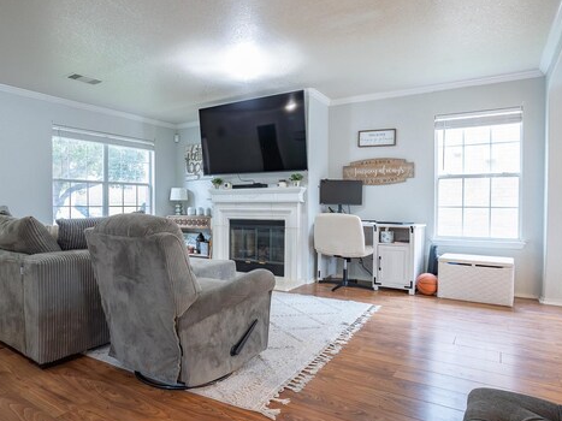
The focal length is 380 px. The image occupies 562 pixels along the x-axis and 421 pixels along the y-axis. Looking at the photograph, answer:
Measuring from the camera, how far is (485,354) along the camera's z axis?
8.83 ft

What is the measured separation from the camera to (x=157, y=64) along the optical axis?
151 inches

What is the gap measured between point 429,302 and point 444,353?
149 cm

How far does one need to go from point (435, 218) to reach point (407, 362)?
272cm

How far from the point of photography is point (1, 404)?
1795mm

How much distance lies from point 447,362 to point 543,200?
2.75 m

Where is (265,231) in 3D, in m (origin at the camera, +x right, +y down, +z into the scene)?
(-0.23, 0.30, 5.32)

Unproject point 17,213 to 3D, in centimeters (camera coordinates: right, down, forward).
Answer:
(-331, 4, 450)

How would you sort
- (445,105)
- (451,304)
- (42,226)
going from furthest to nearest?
1. (445,105)
2. (451,304)
3. (42,226)

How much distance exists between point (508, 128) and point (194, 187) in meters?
4.63

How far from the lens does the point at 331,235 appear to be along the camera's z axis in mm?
4499

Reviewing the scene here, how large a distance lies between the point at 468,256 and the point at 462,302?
54 centimetres

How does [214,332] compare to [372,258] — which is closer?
[214,332]

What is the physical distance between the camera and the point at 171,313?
1.81 meters

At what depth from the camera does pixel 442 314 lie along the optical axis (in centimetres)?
366

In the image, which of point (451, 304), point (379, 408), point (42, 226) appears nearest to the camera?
point (379, 408)

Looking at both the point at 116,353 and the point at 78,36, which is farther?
the point at 78,36

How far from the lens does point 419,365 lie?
2.48m

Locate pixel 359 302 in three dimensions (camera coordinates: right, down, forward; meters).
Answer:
(0.80, 0.96, 4.02)

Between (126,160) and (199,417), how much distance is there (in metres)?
5.05

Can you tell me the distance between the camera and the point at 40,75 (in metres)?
4.02

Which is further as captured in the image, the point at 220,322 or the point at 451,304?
the point at 451,304

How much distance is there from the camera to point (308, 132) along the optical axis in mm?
4886
